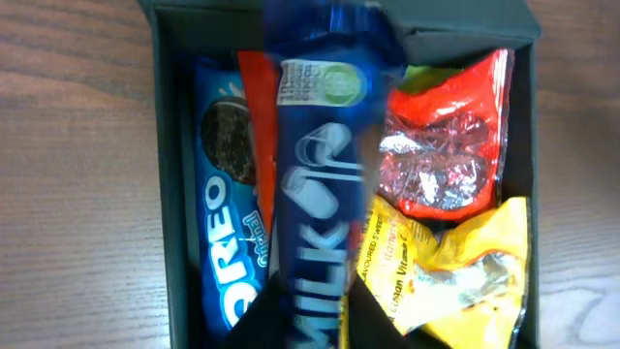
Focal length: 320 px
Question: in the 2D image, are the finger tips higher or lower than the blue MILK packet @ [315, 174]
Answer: Lower.

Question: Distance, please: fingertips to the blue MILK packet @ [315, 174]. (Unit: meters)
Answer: 0.044 m.

